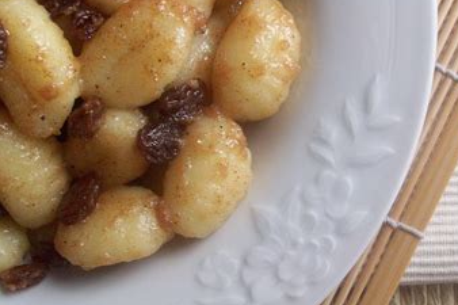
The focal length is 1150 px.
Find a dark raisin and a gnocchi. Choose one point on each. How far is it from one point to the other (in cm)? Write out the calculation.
Dark raisin: pixel (80, 199), depth ≈ 24.6 cm
Gnocchi: pixel (207, 175), depth ≈ 24.4 cm
Offset in the image plane ≈ 2.8 cm
Depth offset = 24.6 - 24.4 = 0.2 cm
Total distance = √(offset in the image plane² + depth offset²) = √(2.8² + 0.2²) = 2.8 cm
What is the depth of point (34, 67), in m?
0.23
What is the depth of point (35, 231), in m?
0.26
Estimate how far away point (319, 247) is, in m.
0.25
